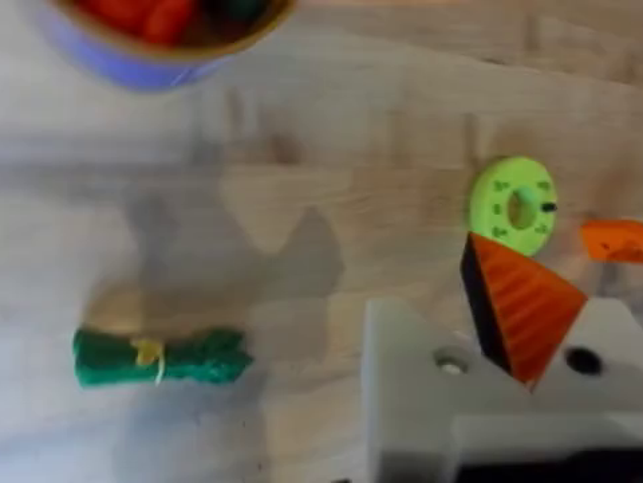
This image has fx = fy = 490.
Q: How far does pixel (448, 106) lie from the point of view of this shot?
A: That's 0.407 metres.
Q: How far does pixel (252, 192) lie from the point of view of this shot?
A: That's 0.337 metres.
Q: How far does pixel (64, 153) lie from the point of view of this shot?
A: That's 0.291 metres.
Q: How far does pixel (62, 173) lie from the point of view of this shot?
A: That's 0.290 metres.
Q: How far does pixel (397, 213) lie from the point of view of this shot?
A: That's 0.387 metres.
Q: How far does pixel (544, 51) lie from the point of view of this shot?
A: That's 0.455 metres.
